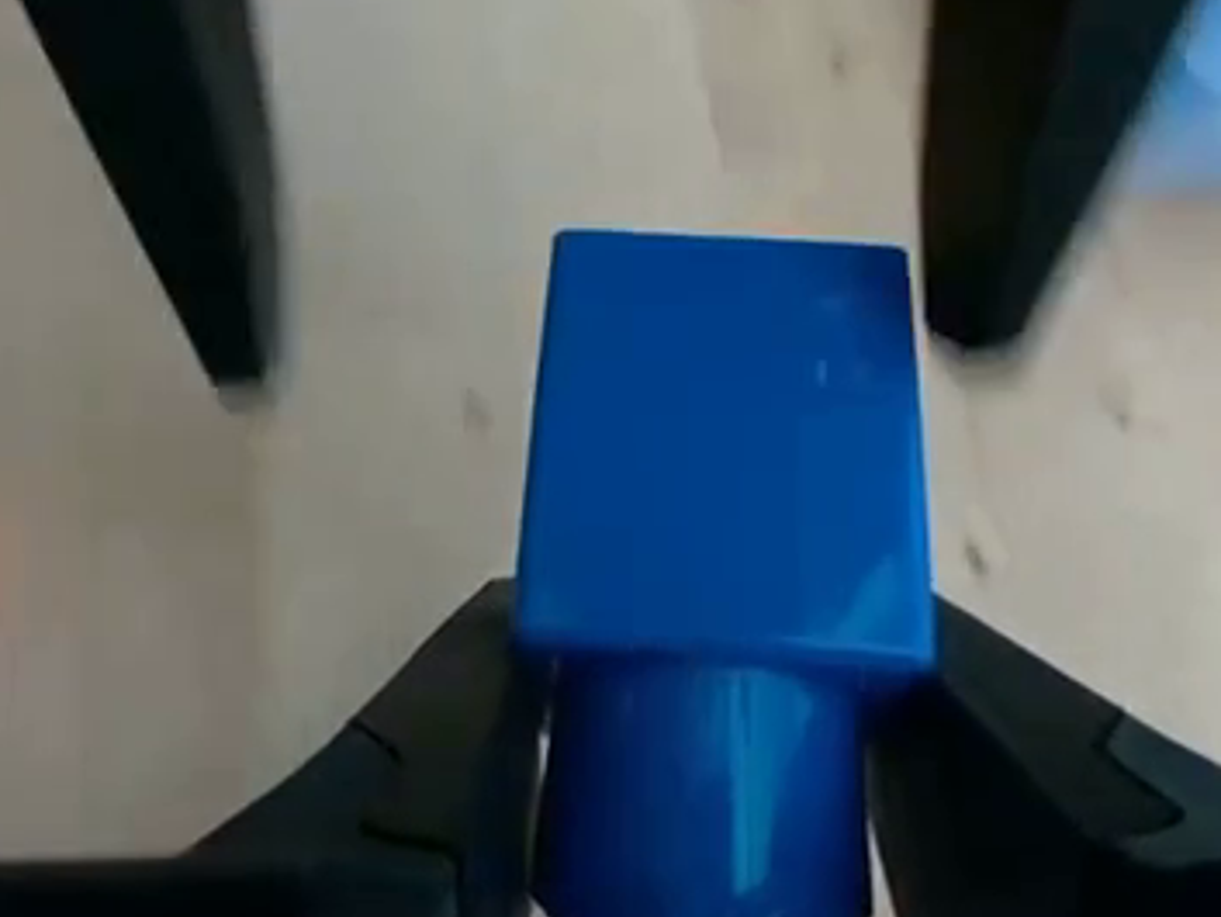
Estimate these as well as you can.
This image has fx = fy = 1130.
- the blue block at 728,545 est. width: 3 centimeters
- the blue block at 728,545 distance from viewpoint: 8 centimeters
